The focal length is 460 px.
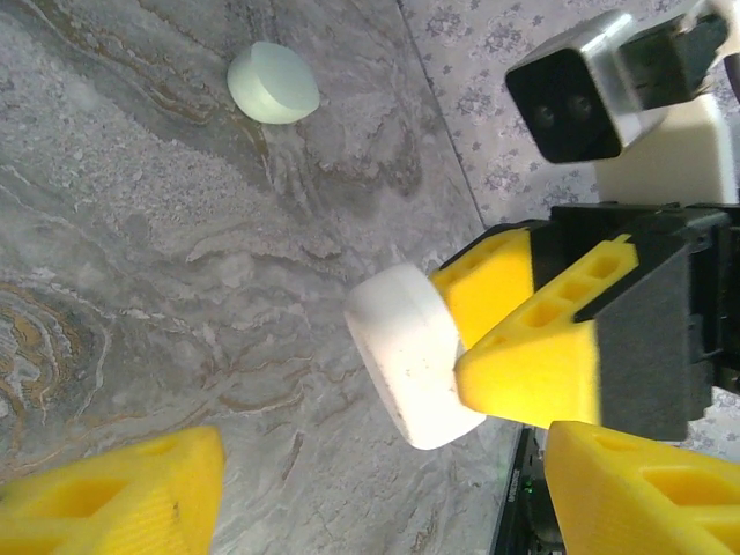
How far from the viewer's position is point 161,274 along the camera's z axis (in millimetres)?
183

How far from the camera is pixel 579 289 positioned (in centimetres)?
13.0

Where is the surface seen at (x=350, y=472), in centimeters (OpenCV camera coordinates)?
(-1.4, 10.6, 24.7)

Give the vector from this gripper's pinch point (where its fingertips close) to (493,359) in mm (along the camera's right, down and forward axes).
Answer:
(31, -13, 31)

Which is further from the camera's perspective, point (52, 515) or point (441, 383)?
point (441, 383)

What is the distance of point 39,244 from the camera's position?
148mm

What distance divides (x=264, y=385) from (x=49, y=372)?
90 mm

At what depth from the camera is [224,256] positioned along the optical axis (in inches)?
8.43

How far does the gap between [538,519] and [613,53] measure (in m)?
0.405

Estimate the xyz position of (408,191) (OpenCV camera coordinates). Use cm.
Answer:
(3.1, -8.2, 42.8)

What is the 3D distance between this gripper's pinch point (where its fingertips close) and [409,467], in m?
0.225

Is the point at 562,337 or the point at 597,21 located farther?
the point at 597,21

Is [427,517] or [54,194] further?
[427,517]

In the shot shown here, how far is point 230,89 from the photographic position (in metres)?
0.248

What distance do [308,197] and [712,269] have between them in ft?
0.705

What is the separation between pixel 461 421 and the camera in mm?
137

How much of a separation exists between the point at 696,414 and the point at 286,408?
166 millimetres

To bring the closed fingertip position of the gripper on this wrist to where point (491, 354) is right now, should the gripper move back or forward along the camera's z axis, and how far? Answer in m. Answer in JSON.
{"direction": "forward", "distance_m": 0.031}

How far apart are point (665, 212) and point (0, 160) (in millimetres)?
215

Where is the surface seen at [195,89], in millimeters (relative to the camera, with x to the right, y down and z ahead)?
(-91, -96, 228)

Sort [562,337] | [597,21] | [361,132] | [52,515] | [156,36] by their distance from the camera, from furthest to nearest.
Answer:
[361,132] > [156,36] > [597,21] > [562,337] > [52,515]

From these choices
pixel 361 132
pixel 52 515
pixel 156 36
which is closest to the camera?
pixel 52 515

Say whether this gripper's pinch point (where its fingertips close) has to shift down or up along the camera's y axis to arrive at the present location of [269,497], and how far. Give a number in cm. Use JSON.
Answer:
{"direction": "down", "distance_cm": 6.1}

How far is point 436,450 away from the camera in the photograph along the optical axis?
334 millimetres

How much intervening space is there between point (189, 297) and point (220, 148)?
8.5 centimetres

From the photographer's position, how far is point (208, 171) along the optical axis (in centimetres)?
22.0

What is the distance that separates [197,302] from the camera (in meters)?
0.194
